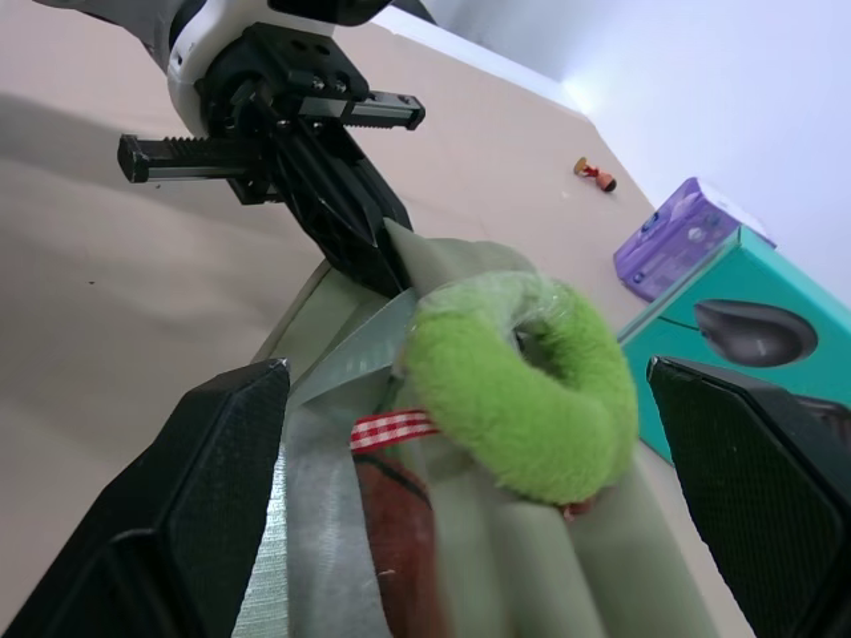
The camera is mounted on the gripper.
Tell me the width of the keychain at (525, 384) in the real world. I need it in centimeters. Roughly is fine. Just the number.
6
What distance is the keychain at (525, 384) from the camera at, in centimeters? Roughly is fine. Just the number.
11
